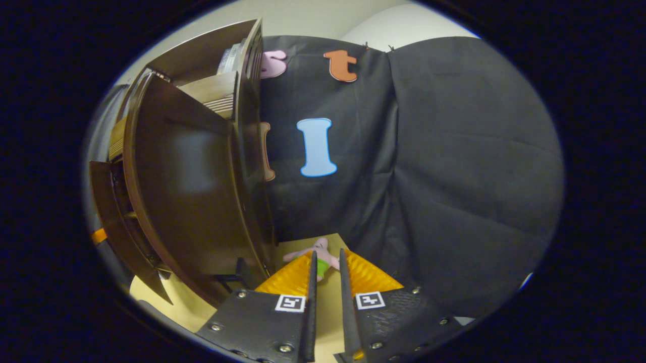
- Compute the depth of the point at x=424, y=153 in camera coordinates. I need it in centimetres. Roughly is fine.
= 68
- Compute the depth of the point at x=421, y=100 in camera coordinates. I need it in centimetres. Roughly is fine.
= 60
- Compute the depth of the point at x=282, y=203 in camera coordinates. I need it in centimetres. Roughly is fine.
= 76
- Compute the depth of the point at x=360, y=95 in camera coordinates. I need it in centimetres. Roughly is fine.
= 74
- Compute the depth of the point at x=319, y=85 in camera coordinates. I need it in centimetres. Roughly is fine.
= 67
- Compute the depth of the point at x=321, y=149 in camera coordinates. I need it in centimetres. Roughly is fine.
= 75
